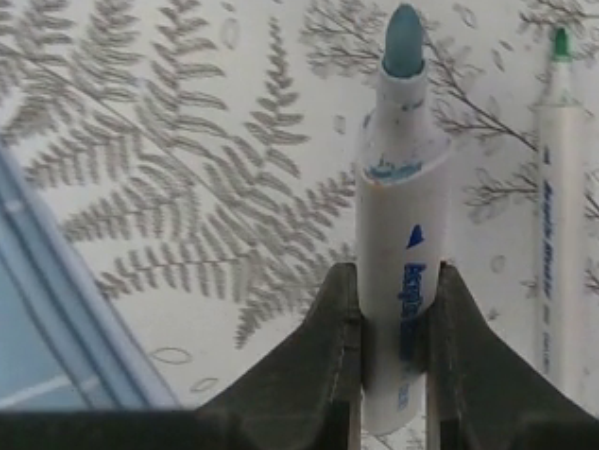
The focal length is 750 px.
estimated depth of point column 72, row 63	22.3 cm
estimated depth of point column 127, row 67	22.0 cm
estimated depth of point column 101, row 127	22.6 cm
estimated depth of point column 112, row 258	23.4 cm
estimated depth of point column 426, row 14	19.8 cm
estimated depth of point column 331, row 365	9.4 cm
